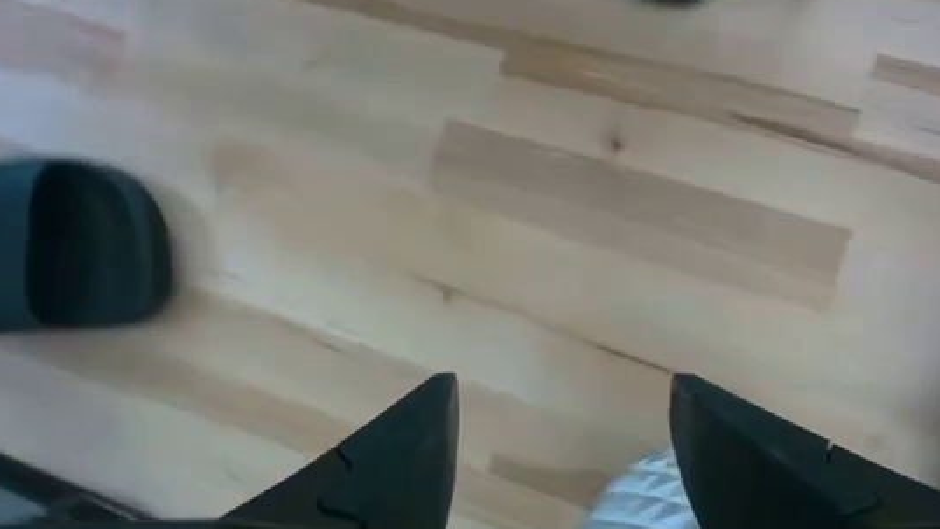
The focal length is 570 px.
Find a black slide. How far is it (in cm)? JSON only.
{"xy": [69, 267], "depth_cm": 31.7}
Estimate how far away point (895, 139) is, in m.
0.276
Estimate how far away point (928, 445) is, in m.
0.276
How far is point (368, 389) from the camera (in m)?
0.319
